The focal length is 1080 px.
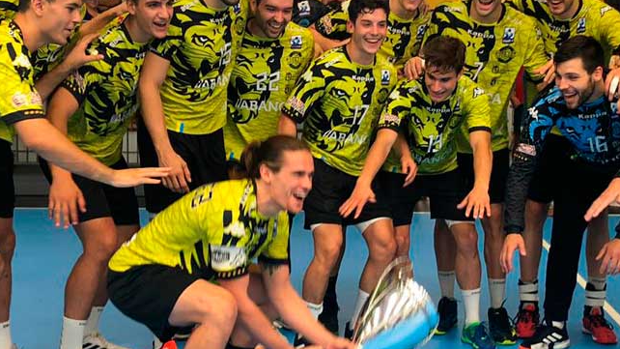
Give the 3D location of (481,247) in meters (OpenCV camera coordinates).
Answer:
(1.58, 0.67, 9.93)

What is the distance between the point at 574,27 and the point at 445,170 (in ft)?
4.10

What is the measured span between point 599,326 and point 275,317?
210 centimetres

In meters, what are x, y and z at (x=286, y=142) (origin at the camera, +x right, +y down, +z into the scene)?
(-0.11, -0.15, 5.04)

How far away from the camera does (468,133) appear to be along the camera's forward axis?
6745 millimetres

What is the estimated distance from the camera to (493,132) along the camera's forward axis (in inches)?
279

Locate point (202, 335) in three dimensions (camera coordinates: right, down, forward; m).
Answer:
(-0.50, 0.75, 5.07)

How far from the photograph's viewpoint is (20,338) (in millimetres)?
7207

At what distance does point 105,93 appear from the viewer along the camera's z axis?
20.7 ft

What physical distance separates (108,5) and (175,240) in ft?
31.4

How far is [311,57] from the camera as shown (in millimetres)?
7055

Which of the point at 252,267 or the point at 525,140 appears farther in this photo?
the point at 525,140

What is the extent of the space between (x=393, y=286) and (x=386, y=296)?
238 millimetres

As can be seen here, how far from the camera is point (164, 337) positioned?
556 cm

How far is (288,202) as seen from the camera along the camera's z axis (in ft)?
16.5

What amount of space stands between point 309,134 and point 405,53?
2.96 ft

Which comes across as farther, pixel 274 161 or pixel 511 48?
pixel 511 48

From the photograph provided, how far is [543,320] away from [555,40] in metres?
1.84

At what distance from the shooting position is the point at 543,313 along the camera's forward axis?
7.37m

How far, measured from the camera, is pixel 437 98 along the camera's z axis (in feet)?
21.5
